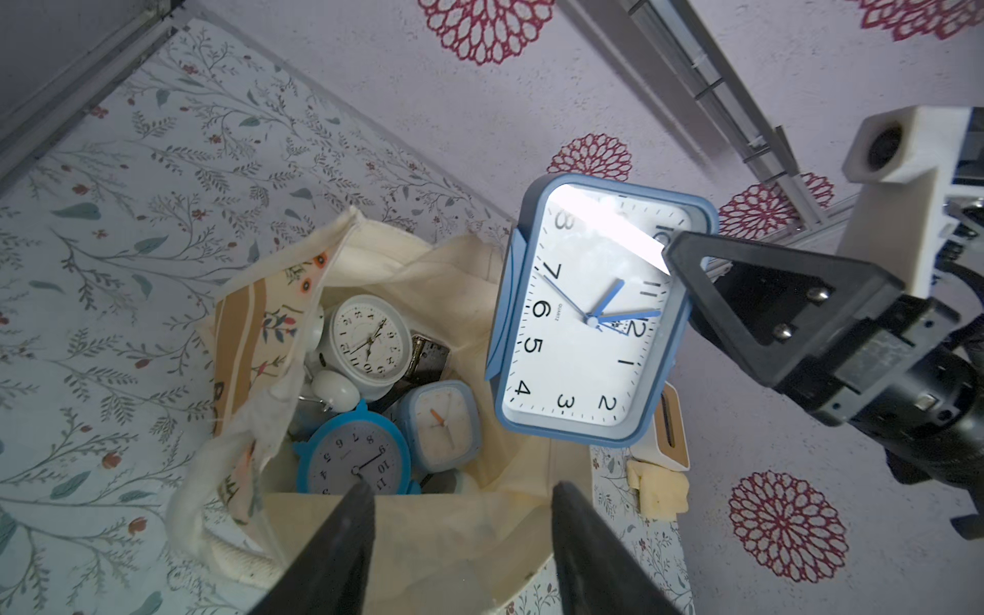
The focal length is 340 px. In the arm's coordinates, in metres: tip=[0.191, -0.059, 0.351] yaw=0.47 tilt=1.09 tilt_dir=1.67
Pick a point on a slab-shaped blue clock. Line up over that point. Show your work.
Slab-shaped blue clock: pixel (592, 308)
Spot straight below the gripper: (270, 504)
Gap right in the image ≈ 0.084 m
Gap up in the image ≈ 0.084 m
Image right, in the arm's axes = (cos(yaw), sin(yaw)) = (cos(0.47), sin(0.47)) = (0.892, 0.453)
Image up, in the arm's axes = (-sin(yaw), cos(yaw)) = (-0.453, 0.892)
Move = gap right × image right + gap up × image up = 0.084 × (0.892, 0.453) + 0.084 × (-0.453, 0.892) = (0.037, 0.113) m
Target = tip + move = (0.191, -0.059) + (0.037, 0.113) = (0.228, 0.054) m
Length of the move = √(0.037² + 0.113²) = 0.119 m
Lined up before moving (within 0.02 m)? 0.119 ≥ 0.02, so no
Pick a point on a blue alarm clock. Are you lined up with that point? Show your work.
Blue alarm clock: pixel (356, 449)
Spot straight below the gripper: (270, 504)
Gap right in the image ≈ 0.054 m
Gap up in the image ≈ 0.044 m
Image right, in the arm's axes = (cos(yaw), sin(yaw)) = (cos(0.47), sin(0.47)) = (0.892, 0.453)
Image up, in the arm's axes = (-sin(yaw), cos(yaw)) = (-0.453, 0.892)
Move = gap right × image right + gap up × image up = 0.054 × (0.892, 0.453) + 0.044 × (-0.453, 0.892) = (0.028, 0.064) m
Target = tip + move = (0.191, -0.059) + (0.028, 0.064) = (0.219, 0.005) m
Length of the move = √(0.028² + 0.064²) = 0.070 m
Lined up (within 0.02 m)? 0.070 ≥ 0.02, so no
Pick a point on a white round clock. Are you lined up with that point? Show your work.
White round clock: pixel (364, 349)
Spot straight below the gripper: (270, 504)
Gap right in the image ≈ 0.042 m
Gap up in the image ≈ 0.137 m
Image right, in the arm's axes = (cos(yaw), sin(yaw)) = (cos(0.47), sin(0.47)) = (0.892, 0.453)
Image up, in the arm's axes = (-sin(yaw), cos(yaw)) = (-0.453, 0.892)
Move = gap right × image right + gap up × image up = 0.042 × (0.892, 0.453) + 0.137 × (-0.453, 0.892) = (-0.025, 0.141) m
Target = tip + move = (0.191, -0.059) + (-0.025, 0.141) = (0.166, 0.082) m
Length of the move = √((-0.025)² + 0.141²) = 0.143 m
Lined up (within 0.02 m)? 0.143 ≥ 0.02, so no
